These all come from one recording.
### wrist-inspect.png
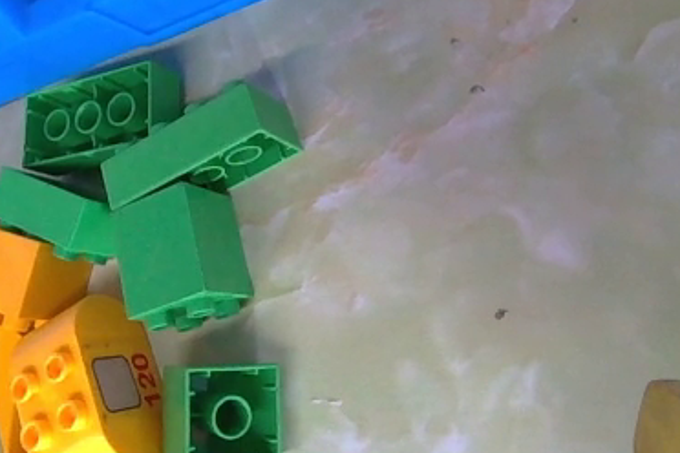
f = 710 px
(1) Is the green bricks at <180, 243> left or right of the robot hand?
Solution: left
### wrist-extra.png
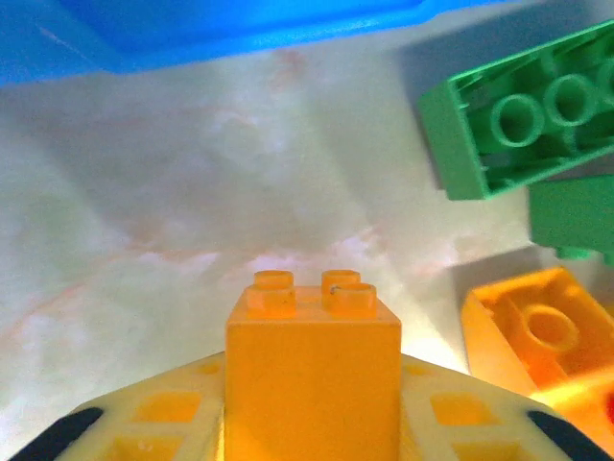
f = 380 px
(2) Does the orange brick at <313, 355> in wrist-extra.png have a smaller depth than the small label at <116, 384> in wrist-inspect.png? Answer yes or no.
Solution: yes
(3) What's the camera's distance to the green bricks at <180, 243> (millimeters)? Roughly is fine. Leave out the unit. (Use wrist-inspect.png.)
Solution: 232
